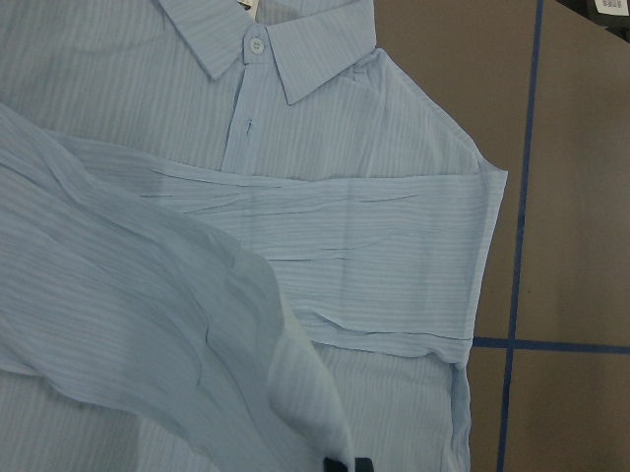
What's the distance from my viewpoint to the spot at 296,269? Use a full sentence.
The estimated depth of the spot at 296,269 from the camera is 0.372 m.
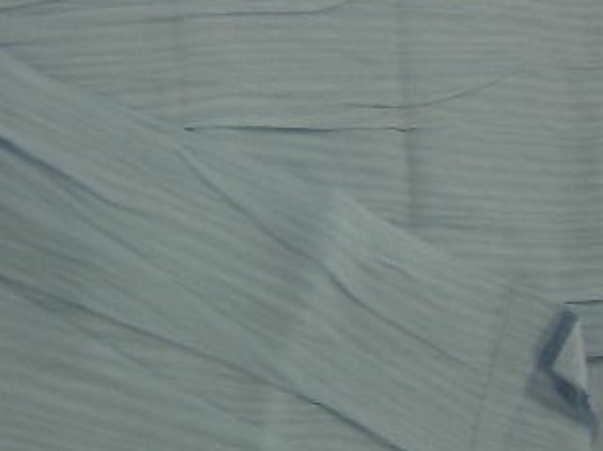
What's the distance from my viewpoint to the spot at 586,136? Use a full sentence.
The estimated depth of the spot at 586,136 from the camera is 0.361 m.
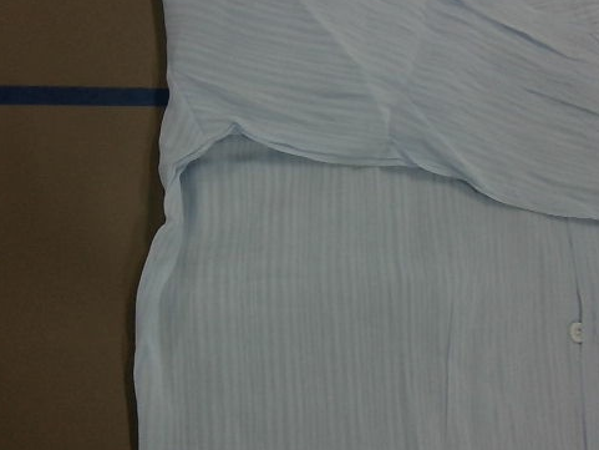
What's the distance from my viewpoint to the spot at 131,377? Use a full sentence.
The estimated depth of the spot at 131,377 from the camera is 0.280 m.
